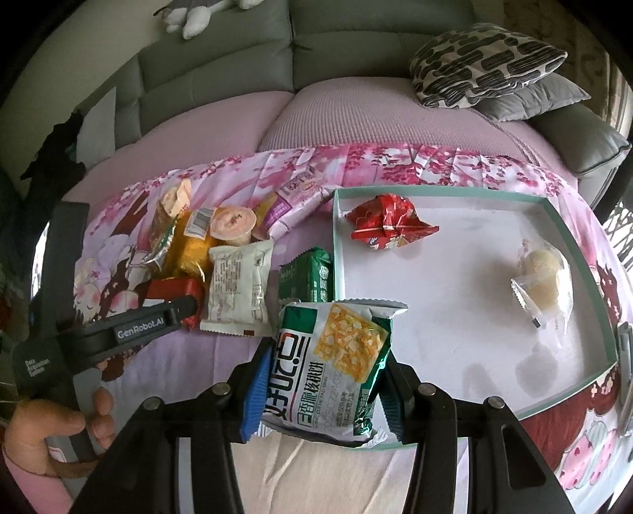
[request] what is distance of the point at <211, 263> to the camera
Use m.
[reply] Roughly 0.226 m.
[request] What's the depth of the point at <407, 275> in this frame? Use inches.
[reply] Roughly 8.2 in.
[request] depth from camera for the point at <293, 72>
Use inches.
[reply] Roughly 26.3 in.
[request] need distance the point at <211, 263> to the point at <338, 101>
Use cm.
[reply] Roughly 49.4 cm.
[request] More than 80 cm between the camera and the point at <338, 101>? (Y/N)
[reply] N.
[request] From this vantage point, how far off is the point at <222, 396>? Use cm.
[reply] Roughly 7.1 cm.
